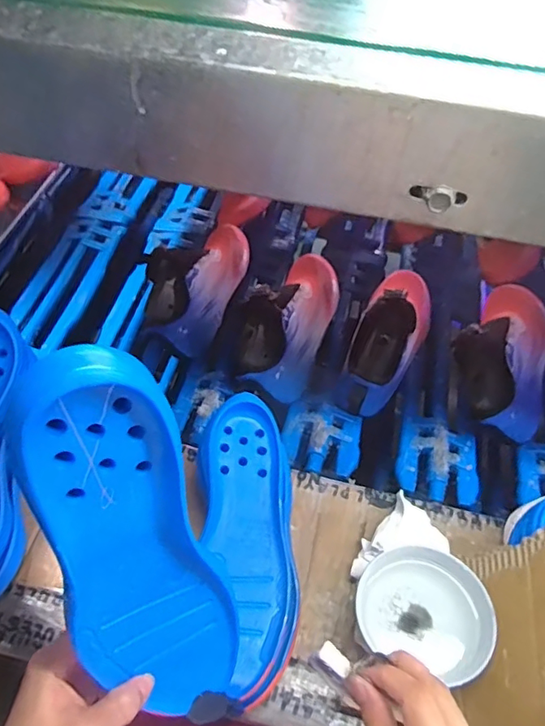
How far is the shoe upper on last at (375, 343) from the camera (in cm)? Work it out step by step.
Edge pixels: (419, 275), (347, 412)
Actual size: about 19.5 cm
Apparent size = sqrt((419 - 347)^2 + (412 - 275)^2) = 155 px
Focal length: about 530 px
Depth = focal length * actual size / apparent size = 530 * 19.5 / 155 = 66.7 cm
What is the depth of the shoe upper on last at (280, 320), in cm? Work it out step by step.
Edge pixels: (318, 254), (264, 392)
Actual size: about 19.6 cm
Apparent size = sqrt((318 - 264)^2 + (392 - 254)^2) = 148 px
Depth = focal length * actual size / apparent size = 530 * 19.6 / 148 = 70.2 cm
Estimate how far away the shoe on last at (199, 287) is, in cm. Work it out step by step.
Edge pixels: (235, 226), (189, 358)
Actual size: about 19.4 cm
Apparent size = sqrt((235 - 189)^2 + (358 - 226)^2) = 140 px
Depth = focal length * actual size / apparent size = 530 * 19.4 / 140 = 73.4 cm
